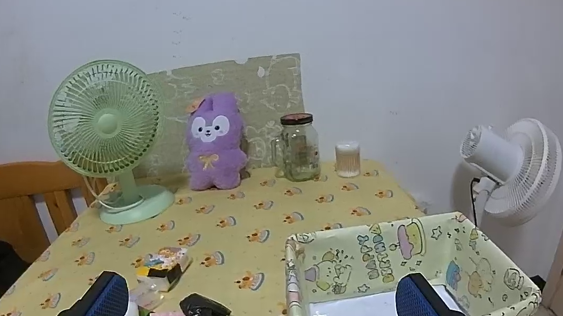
To find the white floor fan in a copy of this photo flipped top-to-bottom, should you look on the left or right? Return JSON. Answer: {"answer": "right"}
Which way would a fan aimed from the white floor fan at the purple plush push the air, right or left as seen by the camera? Return JSON. Answer: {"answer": "left"}
